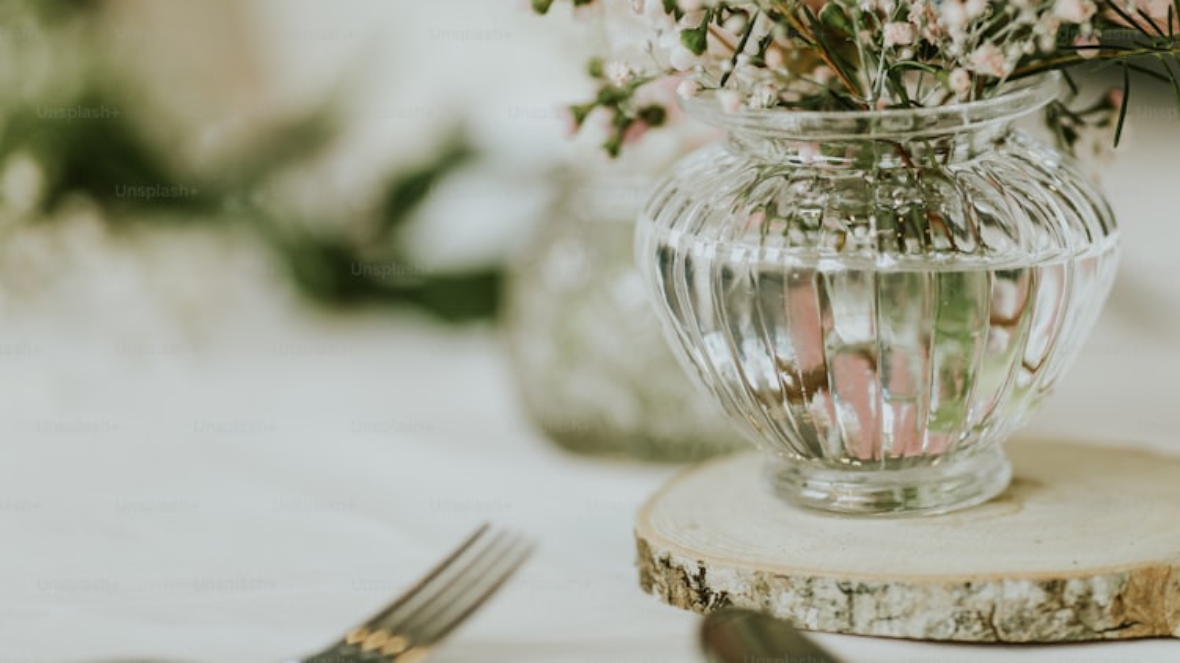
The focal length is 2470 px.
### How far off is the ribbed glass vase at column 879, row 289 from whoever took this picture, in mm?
about 531 millimetres

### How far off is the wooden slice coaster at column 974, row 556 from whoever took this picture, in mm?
about 532 millimetres

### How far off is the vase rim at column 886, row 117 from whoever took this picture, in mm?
about 529 millimetres

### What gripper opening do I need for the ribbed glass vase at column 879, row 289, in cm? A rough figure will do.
about 10 centimetres

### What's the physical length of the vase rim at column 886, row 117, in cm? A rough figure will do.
about 8 centimetres

